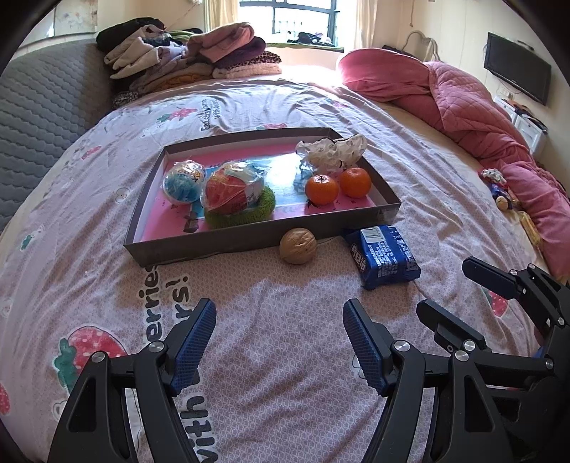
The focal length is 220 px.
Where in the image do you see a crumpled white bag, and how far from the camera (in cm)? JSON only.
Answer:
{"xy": [335, 151], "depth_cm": 25.2}

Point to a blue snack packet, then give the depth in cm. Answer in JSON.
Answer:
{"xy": [385, 256], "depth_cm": 18.3}

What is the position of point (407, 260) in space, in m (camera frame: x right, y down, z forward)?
(0.117, 0.015, 0.180)

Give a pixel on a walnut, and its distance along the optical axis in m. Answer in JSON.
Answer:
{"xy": [297, 245], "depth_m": 0.190}

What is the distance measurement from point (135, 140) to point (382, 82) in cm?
83.4

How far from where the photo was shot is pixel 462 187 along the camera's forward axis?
11.81 inches

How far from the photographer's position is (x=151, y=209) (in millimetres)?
250

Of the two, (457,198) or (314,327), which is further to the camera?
(457,198)

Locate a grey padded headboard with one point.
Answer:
(39, 118)

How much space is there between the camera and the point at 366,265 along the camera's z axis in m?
0.184

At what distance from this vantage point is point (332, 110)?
0.489m

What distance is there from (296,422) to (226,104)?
0.660 m

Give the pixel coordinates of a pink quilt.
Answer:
[473, 106]

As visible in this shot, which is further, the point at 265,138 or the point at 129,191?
the point at 265,138

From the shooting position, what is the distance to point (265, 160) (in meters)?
0.319

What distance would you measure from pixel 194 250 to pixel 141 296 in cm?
7.1

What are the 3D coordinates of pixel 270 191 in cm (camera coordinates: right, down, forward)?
(-1.2, -5.7, 23.2)

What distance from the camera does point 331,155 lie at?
0.839 feet

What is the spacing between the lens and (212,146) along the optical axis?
33.5 centimetres

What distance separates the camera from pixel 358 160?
28.7cm

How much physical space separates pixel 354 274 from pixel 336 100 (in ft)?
1.950

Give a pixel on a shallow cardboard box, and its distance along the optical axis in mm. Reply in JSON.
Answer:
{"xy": [249, 242], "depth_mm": 208}
